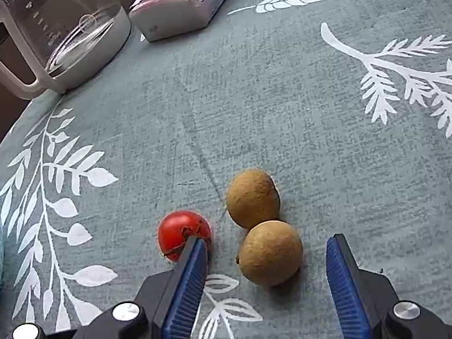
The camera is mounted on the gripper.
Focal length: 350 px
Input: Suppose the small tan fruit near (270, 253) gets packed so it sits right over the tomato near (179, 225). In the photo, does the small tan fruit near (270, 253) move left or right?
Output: Left
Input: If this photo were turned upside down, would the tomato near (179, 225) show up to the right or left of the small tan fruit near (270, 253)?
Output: Right
